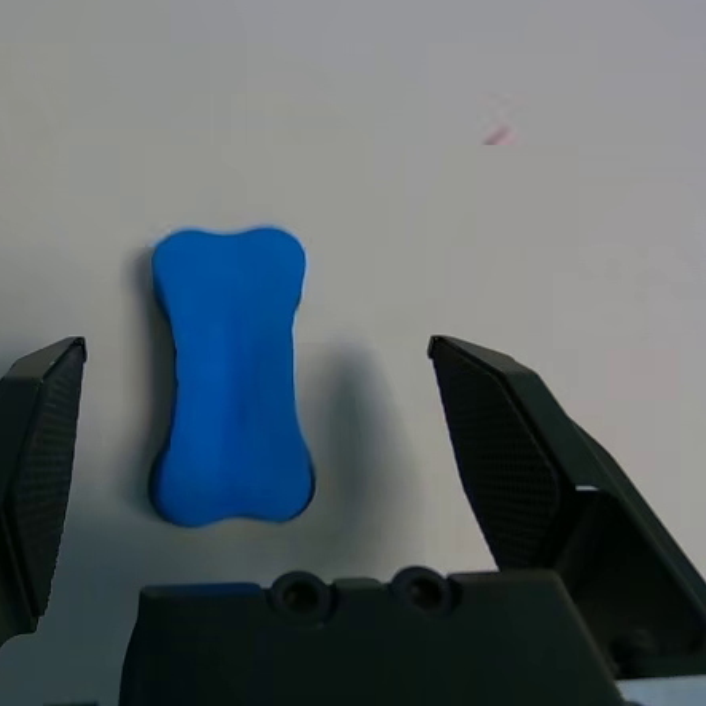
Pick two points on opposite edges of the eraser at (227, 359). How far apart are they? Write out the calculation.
Actual span ≈ 7.2 cm
Edges: (223, 233), (233, 518)
Span in pixels = √((233 - 223)² + (518 - 233)²) = 285 px
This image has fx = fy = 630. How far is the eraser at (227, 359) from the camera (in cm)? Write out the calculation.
Depth = focal length · actual span / span in pixels = 630 · 7.2 / 285 = 15.9 cm
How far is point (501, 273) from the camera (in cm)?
18.3
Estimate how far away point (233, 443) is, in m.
0.15
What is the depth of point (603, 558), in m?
0.09
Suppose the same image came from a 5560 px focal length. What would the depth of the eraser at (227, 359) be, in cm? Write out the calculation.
Depth = focal length · actual span / span in pixels = 5560 · 7.2 / 285 = 140.5 cm
